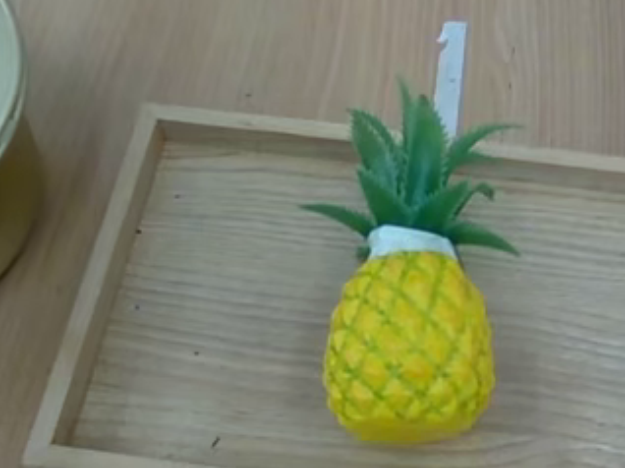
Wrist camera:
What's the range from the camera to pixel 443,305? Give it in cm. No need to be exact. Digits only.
24
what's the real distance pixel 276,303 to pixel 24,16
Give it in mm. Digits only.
215
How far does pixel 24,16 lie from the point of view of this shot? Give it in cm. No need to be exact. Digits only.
42
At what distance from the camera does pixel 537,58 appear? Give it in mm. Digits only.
379
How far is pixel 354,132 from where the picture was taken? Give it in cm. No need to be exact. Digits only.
29
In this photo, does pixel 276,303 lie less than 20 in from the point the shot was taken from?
Yes.
